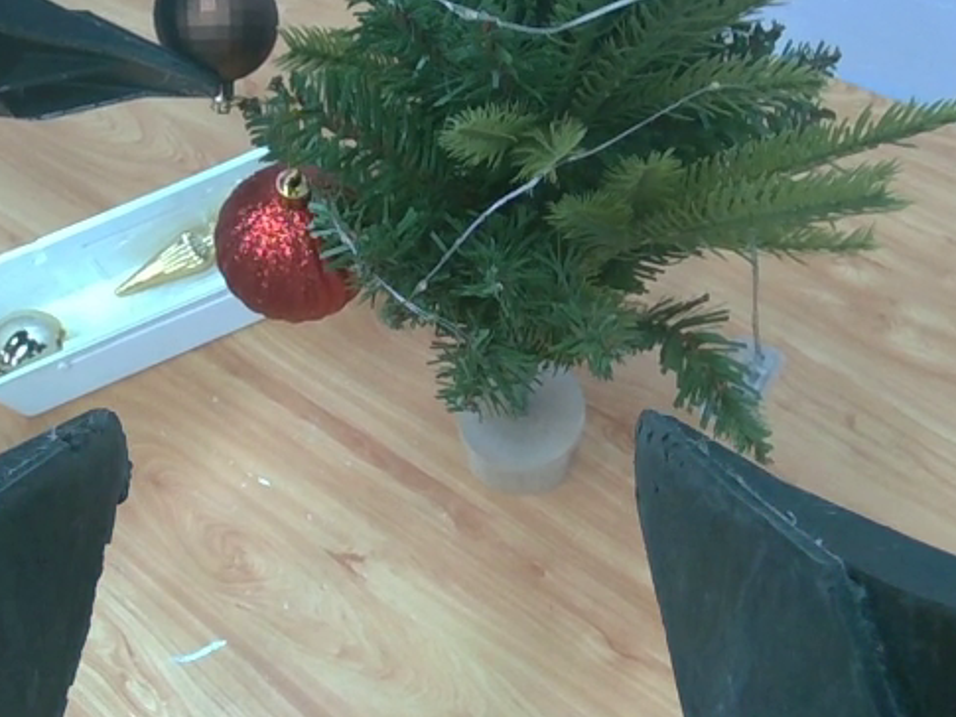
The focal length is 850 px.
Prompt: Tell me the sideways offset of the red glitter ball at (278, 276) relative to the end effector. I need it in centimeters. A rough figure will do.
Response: Close to 4 centimeters left.

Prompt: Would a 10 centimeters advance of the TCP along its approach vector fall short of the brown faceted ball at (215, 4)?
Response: yep

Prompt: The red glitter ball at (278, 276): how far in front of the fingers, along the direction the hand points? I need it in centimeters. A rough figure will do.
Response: Close to 12 centimeters.

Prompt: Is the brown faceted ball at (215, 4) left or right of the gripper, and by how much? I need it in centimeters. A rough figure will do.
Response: 7 centimeters left, roughly.

